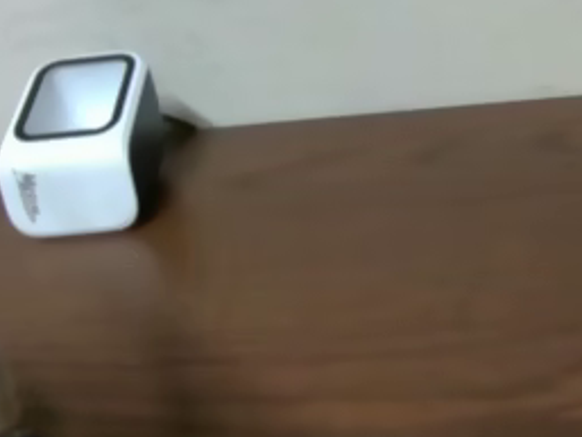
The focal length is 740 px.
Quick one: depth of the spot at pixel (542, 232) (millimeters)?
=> Approx. 418 millimeters.
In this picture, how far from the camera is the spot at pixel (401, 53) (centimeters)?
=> Approx. 57 centimeters.
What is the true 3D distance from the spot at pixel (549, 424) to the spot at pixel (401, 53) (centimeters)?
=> Approx. 35 centimeters.
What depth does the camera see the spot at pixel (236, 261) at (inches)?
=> Approx. 18 inches.
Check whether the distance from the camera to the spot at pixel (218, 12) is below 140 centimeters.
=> Yes.
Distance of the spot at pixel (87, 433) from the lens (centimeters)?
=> Approx. 35 centimeters.
